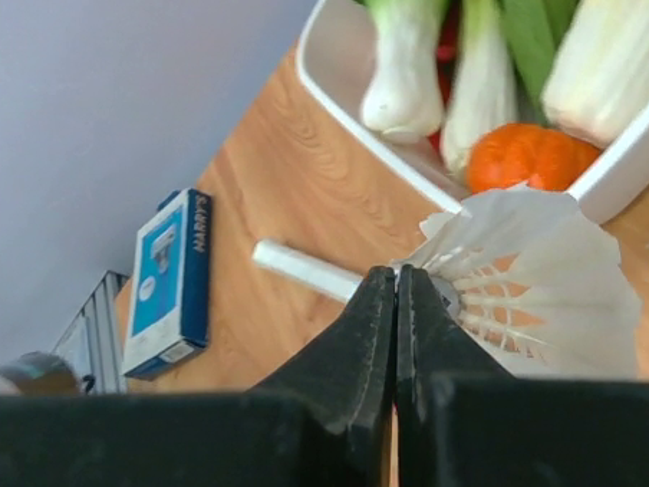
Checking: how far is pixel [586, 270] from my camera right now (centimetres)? 15.6 centimetres
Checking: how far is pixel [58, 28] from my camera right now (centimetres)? 69.4 centimetres
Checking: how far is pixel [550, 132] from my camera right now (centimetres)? 32.3 centimetres
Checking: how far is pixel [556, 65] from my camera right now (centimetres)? 34.0 centimetres
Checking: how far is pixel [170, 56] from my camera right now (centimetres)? 75.2 centimetres
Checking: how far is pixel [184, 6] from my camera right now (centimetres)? 72.0 centimetres
